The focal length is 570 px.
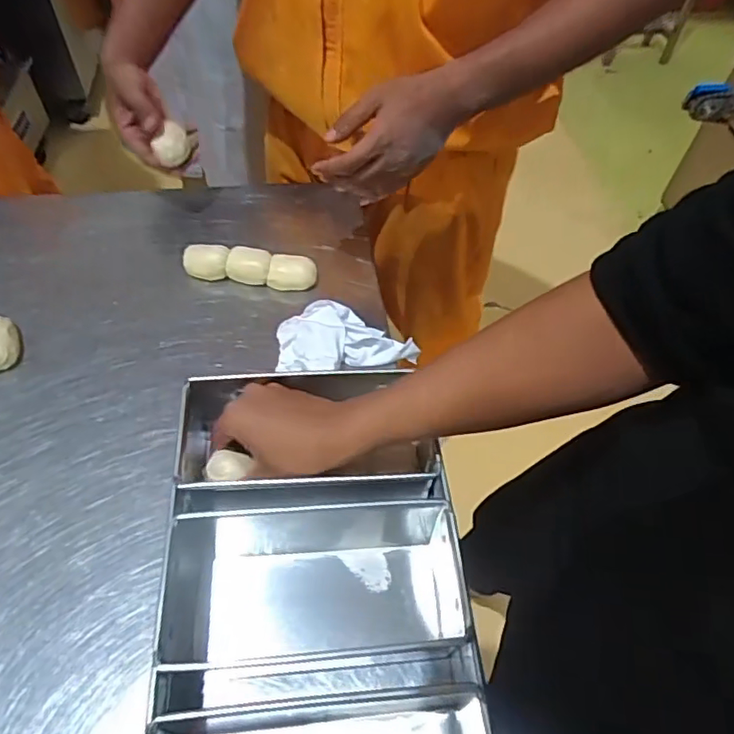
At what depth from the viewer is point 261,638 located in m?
0.45

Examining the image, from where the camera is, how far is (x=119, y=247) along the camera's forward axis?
704 mm

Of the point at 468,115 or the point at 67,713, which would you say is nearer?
the point at 67,713

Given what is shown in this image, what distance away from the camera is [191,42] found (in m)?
1.03

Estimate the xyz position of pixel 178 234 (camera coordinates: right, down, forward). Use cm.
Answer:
(-24.1, -16.9, 72.3)

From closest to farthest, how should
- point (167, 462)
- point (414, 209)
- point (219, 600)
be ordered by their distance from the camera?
point (219, 600) < point (167, 462) < point (414, 209)

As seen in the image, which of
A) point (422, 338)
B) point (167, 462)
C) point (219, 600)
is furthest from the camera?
point (422, 338)

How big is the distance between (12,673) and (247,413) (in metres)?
0.27

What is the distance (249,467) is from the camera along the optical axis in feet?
1.62

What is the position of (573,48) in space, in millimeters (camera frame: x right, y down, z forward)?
(208, -321, 570)

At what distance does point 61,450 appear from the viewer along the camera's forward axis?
54.5cm

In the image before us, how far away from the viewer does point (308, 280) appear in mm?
668

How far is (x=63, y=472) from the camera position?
1.749 feet

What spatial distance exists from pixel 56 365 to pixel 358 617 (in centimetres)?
40.8

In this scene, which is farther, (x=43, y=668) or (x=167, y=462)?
(x=167, y=462)

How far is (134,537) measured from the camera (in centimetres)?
50.2

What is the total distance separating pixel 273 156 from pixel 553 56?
1.532 feet

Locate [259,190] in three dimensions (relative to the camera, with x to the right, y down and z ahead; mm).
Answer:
(-147, -242, 776)

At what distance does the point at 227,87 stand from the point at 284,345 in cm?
72.9

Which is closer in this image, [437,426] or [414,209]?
[437,426]

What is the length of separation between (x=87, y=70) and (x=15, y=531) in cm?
227.9

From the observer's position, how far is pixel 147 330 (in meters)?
0.63

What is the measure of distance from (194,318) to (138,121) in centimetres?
25.2
